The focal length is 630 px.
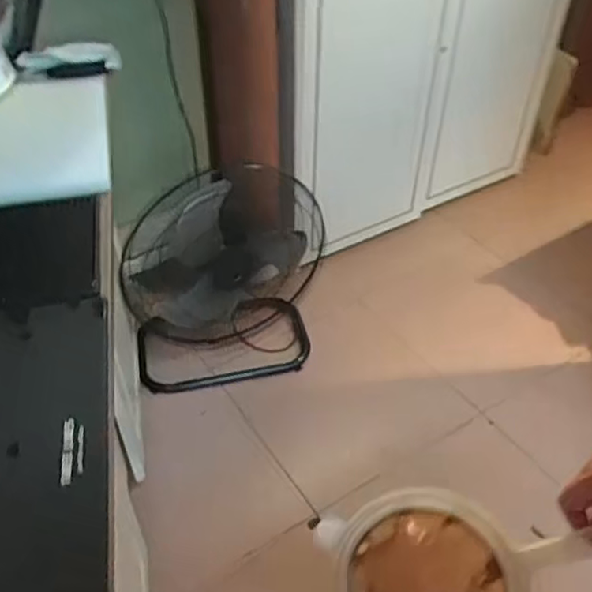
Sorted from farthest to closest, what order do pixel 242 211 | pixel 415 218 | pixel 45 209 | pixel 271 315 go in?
pixel 415 218
pixel 271 315
pixel 242 211
pixel 45 209

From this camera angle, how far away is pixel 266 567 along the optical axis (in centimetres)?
128.9

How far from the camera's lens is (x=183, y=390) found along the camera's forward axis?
161.8cm

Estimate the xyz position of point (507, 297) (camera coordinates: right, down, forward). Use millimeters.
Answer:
(608, 4, 1854)

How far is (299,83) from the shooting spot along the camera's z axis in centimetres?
235.6

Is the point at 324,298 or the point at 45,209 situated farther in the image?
the point at 324,298

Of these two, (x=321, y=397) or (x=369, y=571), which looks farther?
(x=321, y=397)

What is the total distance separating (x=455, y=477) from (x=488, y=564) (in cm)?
103.6

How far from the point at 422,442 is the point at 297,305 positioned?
50.7cm

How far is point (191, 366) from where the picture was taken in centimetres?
165.0

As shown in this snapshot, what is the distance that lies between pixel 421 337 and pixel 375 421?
1.094 feet

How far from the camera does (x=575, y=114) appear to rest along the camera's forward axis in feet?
7.558

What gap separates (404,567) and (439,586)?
0.028m

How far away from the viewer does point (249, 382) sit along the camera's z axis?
1.591 metres

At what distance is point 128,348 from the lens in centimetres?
154.3

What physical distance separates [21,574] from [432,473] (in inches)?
40.60

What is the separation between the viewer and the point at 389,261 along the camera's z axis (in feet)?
6.320

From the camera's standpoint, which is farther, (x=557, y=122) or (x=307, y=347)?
(x=557, y=122)

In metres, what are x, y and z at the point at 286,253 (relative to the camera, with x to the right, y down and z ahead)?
(-0.023, -0.102, 1.543)

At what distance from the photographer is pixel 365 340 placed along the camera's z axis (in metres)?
1.732

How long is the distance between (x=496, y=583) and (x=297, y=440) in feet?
3.404

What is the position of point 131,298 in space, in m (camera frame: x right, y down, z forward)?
(-0.420, 0.008, 1.598)

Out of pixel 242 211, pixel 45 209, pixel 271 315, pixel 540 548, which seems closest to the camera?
pixel 540 548
